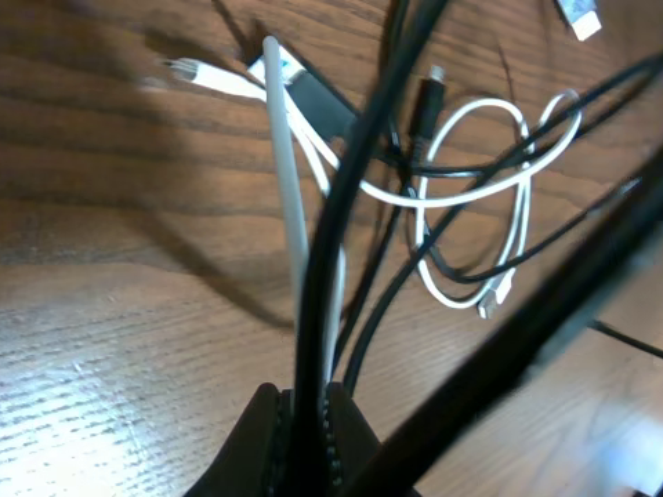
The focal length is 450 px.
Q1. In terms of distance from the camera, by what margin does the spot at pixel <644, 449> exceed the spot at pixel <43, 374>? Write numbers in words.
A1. Forty-eight centimetres.

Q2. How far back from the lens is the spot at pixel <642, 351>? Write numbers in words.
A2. Fifty centimetres.

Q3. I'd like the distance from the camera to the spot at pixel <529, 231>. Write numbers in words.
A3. Twenty-eight centimetres.

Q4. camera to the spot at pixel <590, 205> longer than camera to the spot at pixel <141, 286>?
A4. Yes.

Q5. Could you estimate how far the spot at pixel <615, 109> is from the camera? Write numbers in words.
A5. Thirty-two centimetres.

